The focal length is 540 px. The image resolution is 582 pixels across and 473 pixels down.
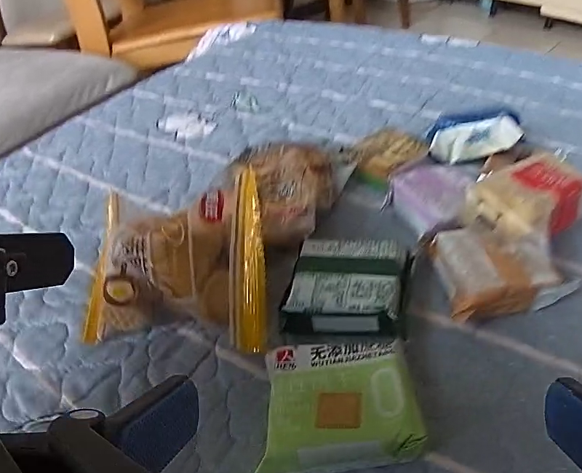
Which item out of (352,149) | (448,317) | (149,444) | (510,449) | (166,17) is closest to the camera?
(149,444)

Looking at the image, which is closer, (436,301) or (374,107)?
(436,301)

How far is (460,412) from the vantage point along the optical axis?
0.642 ft

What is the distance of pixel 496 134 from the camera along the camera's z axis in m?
0.320

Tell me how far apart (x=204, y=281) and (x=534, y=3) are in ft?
8.335

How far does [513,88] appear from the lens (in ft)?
1.354

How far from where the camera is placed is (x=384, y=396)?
0.627 feet

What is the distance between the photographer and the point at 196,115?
17.11 inches

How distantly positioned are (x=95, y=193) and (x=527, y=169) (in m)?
0.273

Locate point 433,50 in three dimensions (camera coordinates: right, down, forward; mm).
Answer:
(136, -185, 502)

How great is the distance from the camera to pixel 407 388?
19.3cm

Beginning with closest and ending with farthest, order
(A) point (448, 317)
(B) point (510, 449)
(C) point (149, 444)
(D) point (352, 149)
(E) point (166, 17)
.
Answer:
(C) point (149, 444)
(B) point (510, 449)
(A) point (448, 317)
(D) point (352, 149)
(E) point (166, 17)

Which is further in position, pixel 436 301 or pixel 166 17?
pixel 166 17

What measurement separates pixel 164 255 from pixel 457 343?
0.134 meters

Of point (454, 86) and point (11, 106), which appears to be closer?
point (454, 86)

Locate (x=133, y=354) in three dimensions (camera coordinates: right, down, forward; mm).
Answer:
(-76, 55, 249)

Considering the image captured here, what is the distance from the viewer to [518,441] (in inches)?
7.08

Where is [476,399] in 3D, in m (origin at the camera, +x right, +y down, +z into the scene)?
(0.072, 0.064, 0.199)

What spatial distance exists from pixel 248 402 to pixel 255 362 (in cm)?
2.1

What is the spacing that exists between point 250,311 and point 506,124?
20.2cm

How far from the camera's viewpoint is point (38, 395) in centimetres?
23.5

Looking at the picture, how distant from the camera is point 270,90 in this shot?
45.8cm

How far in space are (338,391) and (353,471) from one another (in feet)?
0.100
